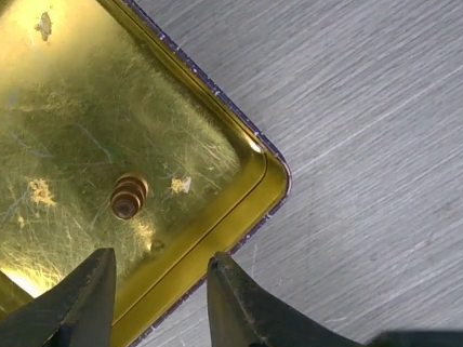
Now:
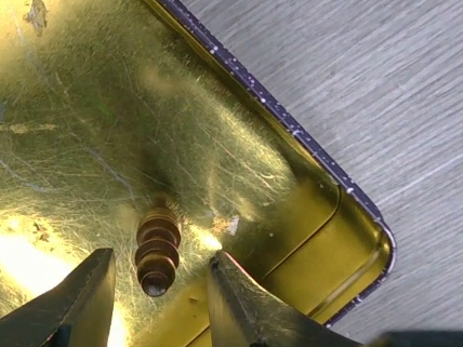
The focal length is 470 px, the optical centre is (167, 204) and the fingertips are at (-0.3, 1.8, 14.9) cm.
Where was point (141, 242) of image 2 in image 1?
[116, 189]
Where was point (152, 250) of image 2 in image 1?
[124, 190]
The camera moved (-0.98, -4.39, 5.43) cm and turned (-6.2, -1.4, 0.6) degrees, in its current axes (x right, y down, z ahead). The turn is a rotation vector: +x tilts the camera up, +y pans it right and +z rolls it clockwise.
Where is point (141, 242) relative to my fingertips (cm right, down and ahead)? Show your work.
Match in image 1: (116, 189)
Lens distortion: small
Corrected for the turn = (116, 189) rotated by (6.2, 1.4, -0.6) degrees = (127, 138)
Shift in y = 138 - 242 = -104 px
Pixels from centre = 138 - 204 = -66 px
Depth = (focal length * move down - pixels from centre * move ahead) / shift = (470 * (-4.39) - (-66) * 5.43) / (-104) = (-2063.3 - (-358.38)) / (-104) = -1704.92 / (-104) = 16.4 cm
Right of the camera = (x - centre x) * depth / focal length = (141 - 167) * 16.4 / 470 = -0.9 cm
Down from the camera = (y - centre y) * depth / focal length = (242 - 204) * 16.4 / 470 = 1.3 cm
From the fingertips = (right, down, depth) - fingertips = (-0.9, 1.3, 16.4) - (-0.3, 1.8, 14.9) = (-0.6, -0.5, 1.5) cm
If I closed now, would that point be between the fingertips? maybe
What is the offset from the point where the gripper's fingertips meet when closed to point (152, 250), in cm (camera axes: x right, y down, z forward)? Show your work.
Match in image 1: (124, 190)
Lens distortion: small
Corrected for the turn = (124, 190) rotated by (6.2, 1.4, -0.6) degrees = (135, 139)
Shift in y = 139 - 250 = -111 px
Pixels from centre = 139 - 204 = -65 px
Depth = (focal length * move down - pixels from centre * move ahead) / shift = (470 * (-4.39) - (-65) * 5.43) / (-111) = (-2063.3 - (-352.95)) / (-111) = -1710.35 / (-111) = 15.4 cm
Right of the camera = (x - centre x) * depth / focal length = (152 - 167) * 15.4 / 470 = -0.5 cm
Down from the camera = (y - centre y) * depth / focal length = (250 - 204) * 15.4 / 470 = 1.5 cm
From the fingertips = (right, down, depth) - fingertips = (-0.5, 1.5, 15.4) - (-0.3, 1.8, 14.9) = (-0.2, -0.3, 0.5) cm
If I closed now, would that point be between the fingertips? maybe
